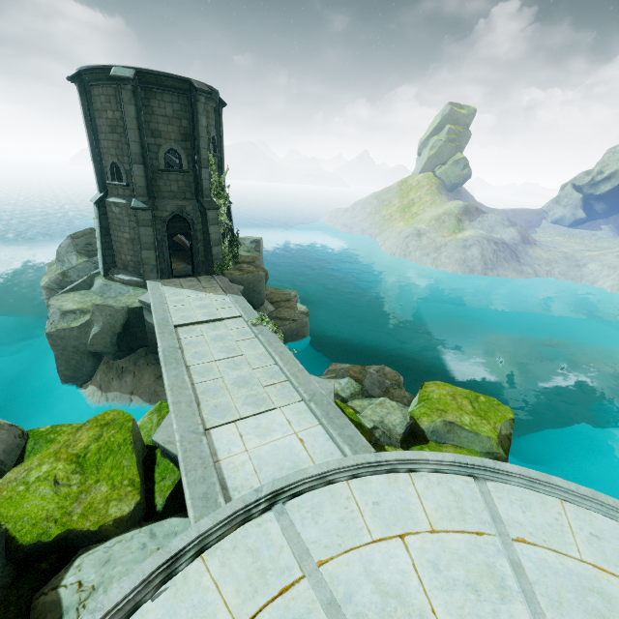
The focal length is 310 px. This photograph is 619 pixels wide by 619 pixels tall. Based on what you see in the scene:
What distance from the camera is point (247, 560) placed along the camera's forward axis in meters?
5.29

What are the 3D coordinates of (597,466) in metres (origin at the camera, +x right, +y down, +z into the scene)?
(13.73, 7.50, 14.77)

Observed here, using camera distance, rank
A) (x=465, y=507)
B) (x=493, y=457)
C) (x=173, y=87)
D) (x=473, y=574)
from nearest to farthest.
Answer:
1. (x=473, y=574)
2. (x=465, y=507)
3. (x=493, y=457)
4. (x=173, y=87)

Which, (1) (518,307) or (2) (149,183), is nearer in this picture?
(2) (149,183)

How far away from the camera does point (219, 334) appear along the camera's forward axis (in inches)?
490

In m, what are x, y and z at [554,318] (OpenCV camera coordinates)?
(28.12, 1.05, 35.50)

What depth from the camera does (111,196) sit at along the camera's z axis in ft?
54.5

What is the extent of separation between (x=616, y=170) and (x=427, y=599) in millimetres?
81297

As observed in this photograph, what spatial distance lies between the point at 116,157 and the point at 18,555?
16.4 meters

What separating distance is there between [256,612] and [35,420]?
17754 mm

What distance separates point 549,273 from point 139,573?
174 feet

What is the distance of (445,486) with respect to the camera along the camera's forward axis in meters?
6.80

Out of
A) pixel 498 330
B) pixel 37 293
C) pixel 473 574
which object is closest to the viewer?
pixel 473 574

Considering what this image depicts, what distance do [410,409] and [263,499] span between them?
28.2 ft

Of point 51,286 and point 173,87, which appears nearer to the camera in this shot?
point 173,87

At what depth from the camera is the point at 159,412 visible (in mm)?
9711

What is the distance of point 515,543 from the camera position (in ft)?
19.1

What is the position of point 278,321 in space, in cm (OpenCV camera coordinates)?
(-220, 85, 2167)

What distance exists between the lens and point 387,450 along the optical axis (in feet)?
33.1

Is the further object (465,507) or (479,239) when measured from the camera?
(479,239)

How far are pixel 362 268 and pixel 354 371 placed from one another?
127ft

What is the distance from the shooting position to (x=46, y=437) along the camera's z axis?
26.9ft

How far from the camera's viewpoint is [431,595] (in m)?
5.01
